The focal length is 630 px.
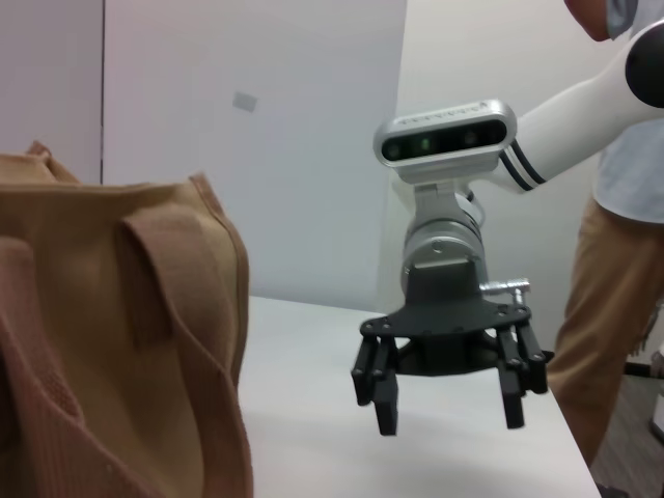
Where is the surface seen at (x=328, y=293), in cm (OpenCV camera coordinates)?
(0.5, 6.6, 101.0)

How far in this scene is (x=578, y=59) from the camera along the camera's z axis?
7.369 feet

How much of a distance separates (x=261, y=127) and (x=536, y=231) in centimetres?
178.8

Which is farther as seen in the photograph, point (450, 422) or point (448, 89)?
point (448, 89)

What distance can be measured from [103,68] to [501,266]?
1.91 metres

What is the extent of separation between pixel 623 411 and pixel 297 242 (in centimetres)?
188.9

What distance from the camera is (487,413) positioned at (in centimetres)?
66.5

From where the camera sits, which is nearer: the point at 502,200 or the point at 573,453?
the point at 573,453

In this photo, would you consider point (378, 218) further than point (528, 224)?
No

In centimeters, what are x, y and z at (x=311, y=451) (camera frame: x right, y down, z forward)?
(-1.2, 17.6, 55.9)

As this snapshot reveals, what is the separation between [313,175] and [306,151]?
0.04 m

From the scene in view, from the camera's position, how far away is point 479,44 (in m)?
2.23

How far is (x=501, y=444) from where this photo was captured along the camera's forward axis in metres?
0.60

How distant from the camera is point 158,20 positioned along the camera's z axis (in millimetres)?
916

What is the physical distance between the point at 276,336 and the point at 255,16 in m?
0.46

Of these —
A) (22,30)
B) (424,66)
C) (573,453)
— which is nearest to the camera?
(573,453)

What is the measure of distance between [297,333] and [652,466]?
5.347ft

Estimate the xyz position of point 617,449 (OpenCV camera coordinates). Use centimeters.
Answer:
(94.6, 64.1, 206.4)

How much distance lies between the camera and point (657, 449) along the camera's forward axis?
6.850 feet

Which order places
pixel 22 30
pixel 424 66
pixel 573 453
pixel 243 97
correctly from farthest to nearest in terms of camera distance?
pixel 424 66 → pixel 243 97 → pixel 22 30 → pixel 573 453

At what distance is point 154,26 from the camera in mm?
918

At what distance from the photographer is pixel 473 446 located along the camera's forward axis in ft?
1.94

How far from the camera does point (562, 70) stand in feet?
7.39
